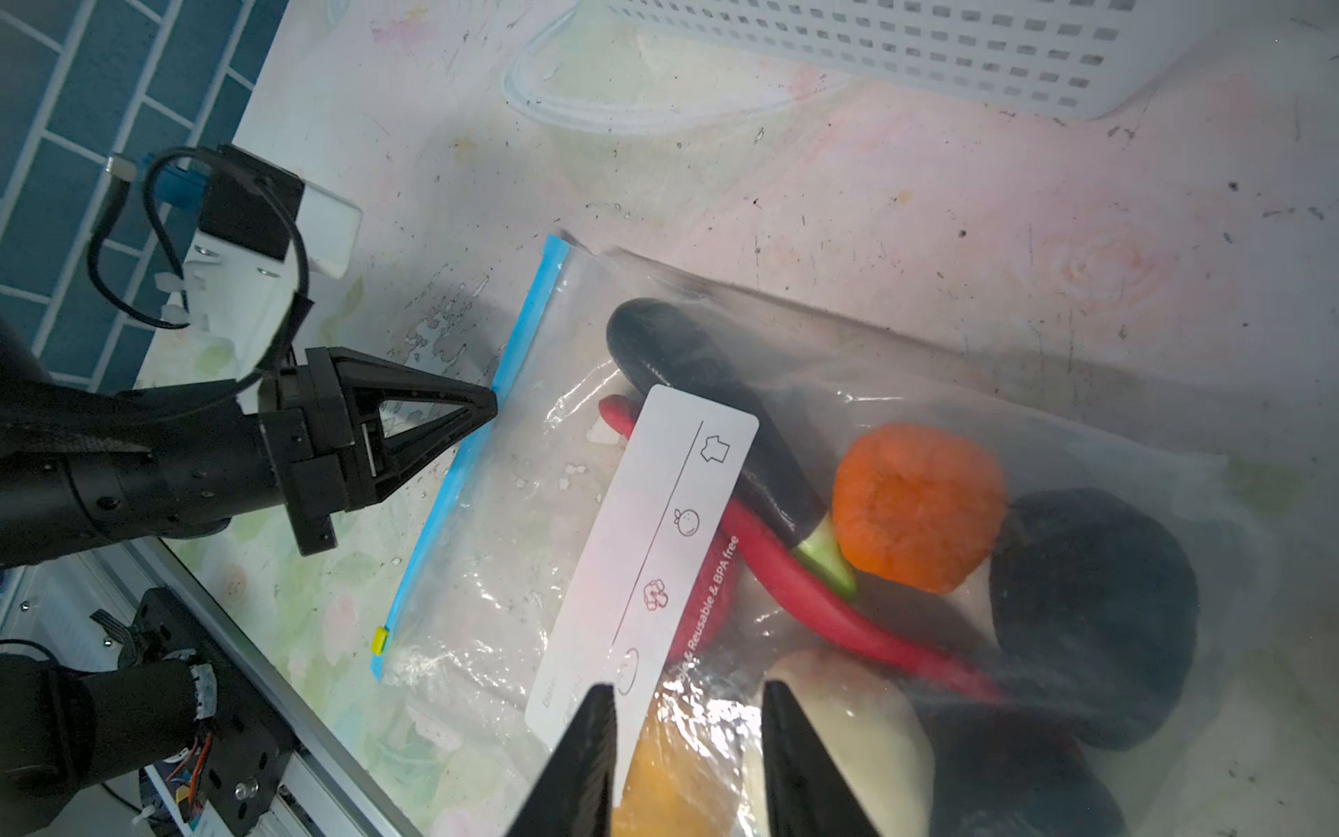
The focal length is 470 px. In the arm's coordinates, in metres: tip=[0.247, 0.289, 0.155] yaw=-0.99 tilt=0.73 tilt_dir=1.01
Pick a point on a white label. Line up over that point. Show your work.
White label: at (653, 552)
Going straight down, the gripper lands at: (782, 603)
Gap right in the image ≈ -0.035 m
Gap up in the image ≈ 0.025 m
Image right, in the arm's axes = (cos(yaw), sin(yaw)) = (cos(-0.99), sin(-0.99)) = (0.549, -0.836)
Image up, in the arm's axes = (-sin(yaw), cos(yaw)) = (0.836, 0.549)
Move = gap right × image right + gap up × image up = -0.035 × (0.549, -0.836) + 0.025 × (0.836, 0.549) = (0.002, 0.043) m
Target = tip + move = (0.247, 0.289) + (0.002, 0.043) = (0.249, 0.332) m
Distance to move = √(0.002² + 0.043²) = 0.043 m
Lined up to begin with (within 0.02 m)? 0.043 ≥ 0.02, so no
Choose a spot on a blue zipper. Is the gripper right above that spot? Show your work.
Blue zipper: at (467, 462)
Going straight down, the gripper lands at: (782, 603)
Gap right in the image ≈ -0.186 m
Gap up in the image ≈ 0.072 m
Image right, in the arm's axes = (cos(yaw), sin(yaw)) = (cos(-0.99), sin(-0.99)) = (0.549, -0.836)
Image up, in the arm's axes = (-sin(yaw), cos(yaw)) = (0.836, 0.549)
Move = gap right × image right + gap up × image up = -0.186 × (0.549, -0.836) + 0.072 × (0.836, 0.549) = (-0.042, 0.195) m
Target = tip + move = (0.247, 0.289) + (-0.042, 0.195) = (0.205, 0.484) m
Distance to move = √((-0.042)² + 0.195²) = 0.199 m
Lined up (within 0.02 m)? 0.199 ≥ 0.02, so no
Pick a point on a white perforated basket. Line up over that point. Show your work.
White perforated basket: at (942, 44)
Going straight down, the gripper lands at: (782, 603)
Gap right in the image ≈ 0.083 m
Gap up in the image ≈ 0.222 m
Image right, in the arm's axes = (cos(yaw), sin(yaw)) = (cos(-0.99), sin(-0.99)) = (0.549, -0.836)
Image up, in the arm's axes = (-sin(yaw), cos(yaw)) = (0.836, 0.549)
Move = gap right × image right + gap up × image up = 0.083 × (0.549, -0.836) + 0.222 × (0.836, 0.549) = (0.231, 0.052) m
Target = tip + move = (0.247, 0.289) + (0.231, 0.052) = (0.478, 0.341) m
Distance to move = √(0.231² + 0.052²) = 0.237 m
Lined up to begin with (within 0.02 m)? 0.237 ≥ 0.02, so no
